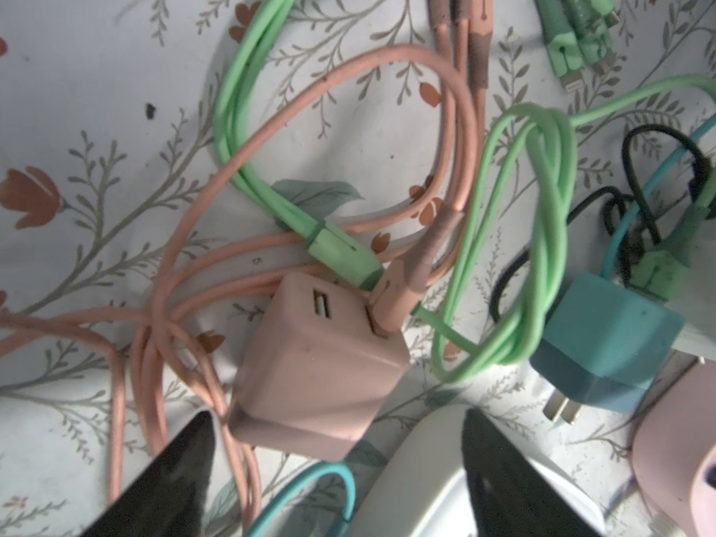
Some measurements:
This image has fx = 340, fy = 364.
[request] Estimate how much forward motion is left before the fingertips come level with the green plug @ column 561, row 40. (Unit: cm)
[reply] approx. 8.6 cm
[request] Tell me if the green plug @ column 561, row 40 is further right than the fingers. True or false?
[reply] true
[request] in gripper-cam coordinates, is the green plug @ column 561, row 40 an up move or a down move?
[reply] up
